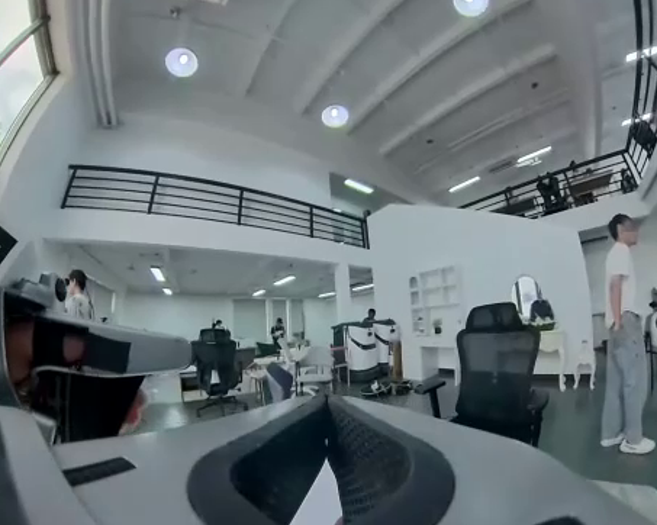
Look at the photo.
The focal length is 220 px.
farther one between the spot at pixel [395, 271] and the spot at pixel [398, 142]	spot at pixel [398, 142]
depth to the spot at pixel [495, 137] (meters)	4.79
the spot at pixel [395, 271]–the spot at pixel [341, 116] distance (meters)	3.13
